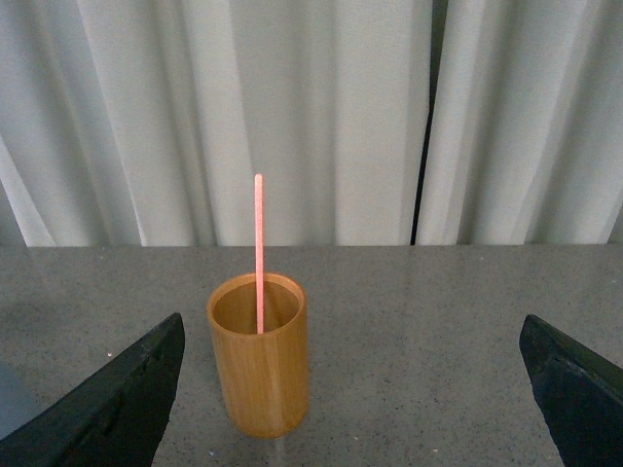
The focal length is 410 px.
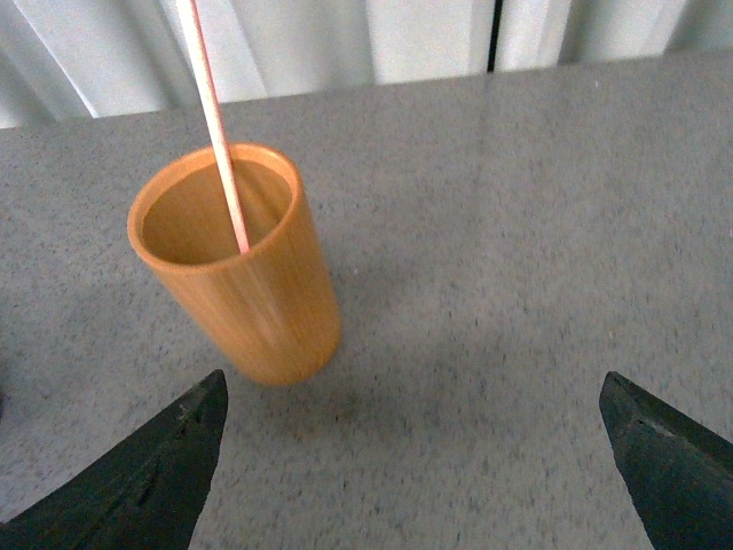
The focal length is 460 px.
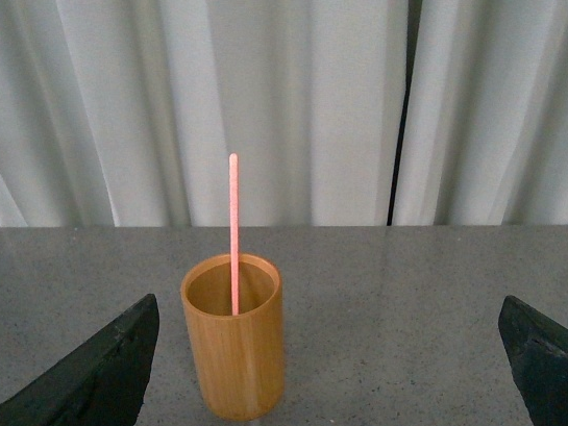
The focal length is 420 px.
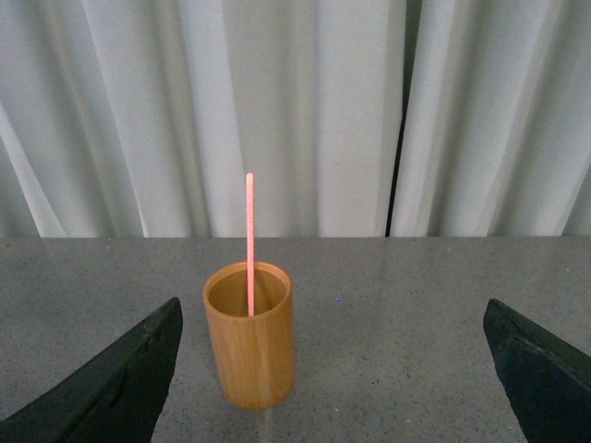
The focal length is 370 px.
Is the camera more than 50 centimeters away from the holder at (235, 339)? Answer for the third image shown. No
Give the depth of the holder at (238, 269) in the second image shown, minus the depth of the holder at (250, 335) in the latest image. -12.1 centimeters
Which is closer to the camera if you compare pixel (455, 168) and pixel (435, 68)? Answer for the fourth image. Pixel (435, 68)
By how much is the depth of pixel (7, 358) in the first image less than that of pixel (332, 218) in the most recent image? 18.2 centimeters
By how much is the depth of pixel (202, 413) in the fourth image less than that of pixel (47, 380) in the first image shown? 6.5 centimeters
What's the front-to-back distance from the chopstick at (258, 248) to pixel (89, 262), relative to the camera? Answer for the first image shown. 26.1 centimeters
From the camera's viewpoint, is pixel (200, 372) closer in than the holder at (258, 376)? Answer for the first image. No
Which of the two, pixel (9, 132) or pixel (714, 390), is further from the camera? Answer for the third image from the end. Pixel (9, 132)
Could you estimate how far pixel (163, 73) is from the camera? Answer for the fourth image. 53.6 centimeters
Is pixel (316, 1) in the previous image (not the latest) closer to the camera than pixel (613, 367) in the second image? No
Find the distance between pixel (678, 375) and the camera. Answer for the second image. 26.5 centimeters
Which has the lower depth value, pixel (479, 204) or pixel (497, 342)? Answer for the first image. Pixel (497, 342)
